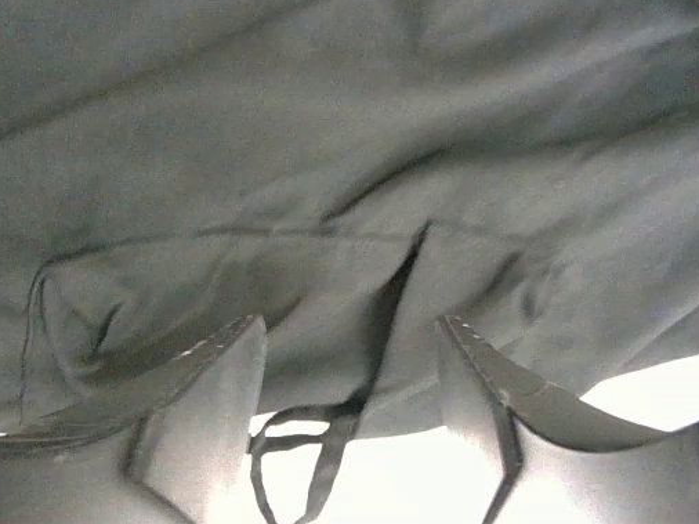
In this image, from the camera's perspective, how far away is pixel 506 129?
0.21 metres

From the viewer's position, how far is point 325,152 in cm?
19.7

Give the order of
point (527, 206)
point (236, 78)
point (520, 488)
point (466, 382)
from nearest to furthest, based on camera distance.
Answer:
point (520, 488), point (466, 382), point (236, 78), point (527, 206)

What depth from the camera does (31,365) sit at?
0.640 ft

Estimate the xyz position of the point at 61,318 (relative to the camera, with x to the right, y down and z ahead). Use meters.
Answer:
(-0.099, 0.020, 0.191)

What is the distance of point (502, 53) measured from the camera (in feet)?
0.64

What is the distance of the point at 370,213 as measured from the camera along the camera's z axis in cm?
21.2

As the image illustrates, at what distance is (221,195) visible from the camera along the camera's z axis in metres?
0.19

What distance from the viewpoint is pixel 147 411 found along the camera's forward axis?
82 millimetres

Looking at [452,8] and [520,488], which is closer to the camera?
[520,488]

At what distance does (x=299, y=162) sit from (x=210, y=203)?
0.03 meters

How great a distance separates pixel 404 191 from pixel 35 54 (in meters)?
0.12

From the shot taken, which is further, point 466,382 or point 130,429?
point 466,382

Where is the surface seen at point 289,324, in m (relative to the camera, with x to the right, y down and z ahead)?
(-0.024, 0.025, 0.216)

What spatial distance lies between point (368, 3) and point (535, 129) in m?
0.08

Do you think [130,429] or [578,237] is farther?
[578,237]

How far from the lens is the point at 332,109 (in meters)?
0.19

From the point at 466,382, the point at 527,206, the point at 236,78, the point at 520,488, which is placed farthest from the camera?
the point at 527,206

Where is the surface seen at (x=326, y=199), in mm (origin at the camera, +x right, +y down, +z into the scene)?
(-8, -23, 206)

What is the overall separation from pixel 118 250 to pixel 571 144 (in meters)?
0.17

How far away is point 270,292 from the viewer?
0.704 feet

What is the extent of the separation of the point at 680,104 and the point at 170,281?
215 millimetres

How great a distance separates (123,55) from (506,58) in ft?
0.42
